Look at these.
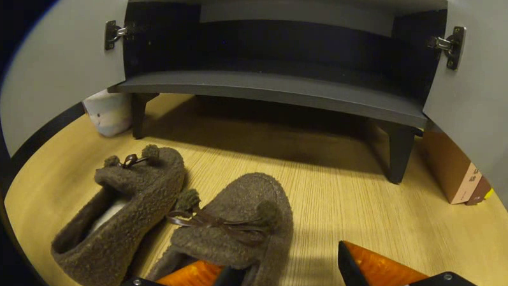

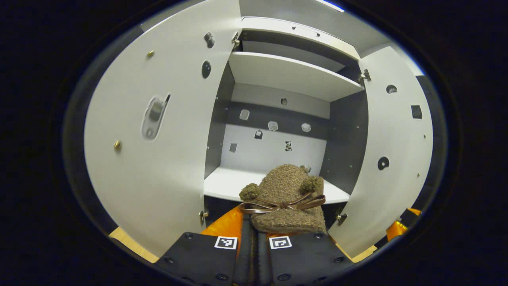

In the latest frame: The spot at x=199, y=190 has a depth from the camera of 280 millimetres.
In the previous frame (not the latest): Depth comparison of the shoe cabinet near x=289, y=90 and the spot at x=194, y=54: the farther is the spot at x=194, y=54.
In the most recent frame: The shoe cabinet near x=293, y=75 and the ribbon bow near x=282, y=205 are 462 millimetres apart.
